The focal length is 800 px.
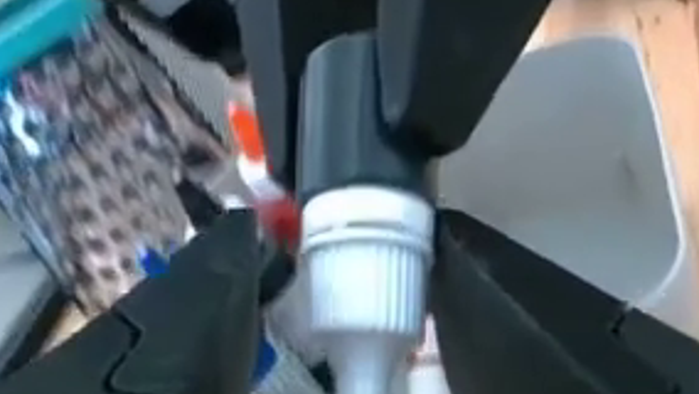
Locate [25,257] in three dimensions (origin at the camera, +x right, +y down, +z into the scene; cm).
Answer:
(-111.7, 20.8, 268.1)

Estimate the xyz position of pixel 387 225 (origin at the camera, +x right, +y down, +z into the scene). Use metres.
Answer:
(0.004, 0.003, 0.102)

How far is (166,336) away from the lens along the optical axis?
70 millimetres

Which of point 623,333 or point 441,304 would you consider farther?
point 441,304

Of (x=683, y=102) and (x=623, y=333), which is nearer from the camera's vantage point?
(x=623, y=333)

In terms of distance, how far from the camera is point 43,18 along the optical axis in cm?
32.6

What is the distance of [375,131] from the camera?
4.10 inches

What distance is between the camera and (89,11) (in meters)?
0.331

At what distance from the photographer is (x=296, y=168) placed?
117 mm

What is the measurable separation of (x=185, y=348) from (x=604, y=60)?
0.856 ft

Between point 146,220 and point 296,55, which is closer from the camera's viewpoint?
point 296,55

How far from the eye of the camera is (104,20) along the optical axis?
13.47 inches

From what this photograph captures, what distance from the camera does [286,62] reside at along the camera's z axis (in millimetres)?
123

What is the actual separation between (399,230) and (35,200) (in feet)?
1.060

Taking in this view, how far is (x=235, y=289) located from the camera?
8.4 centimetres

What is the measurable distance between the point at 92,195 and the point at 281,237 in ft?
0.352

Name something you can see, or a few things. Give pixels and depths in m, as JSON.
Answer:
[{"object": "grater", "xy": [35, 84], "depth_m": 0.348}]
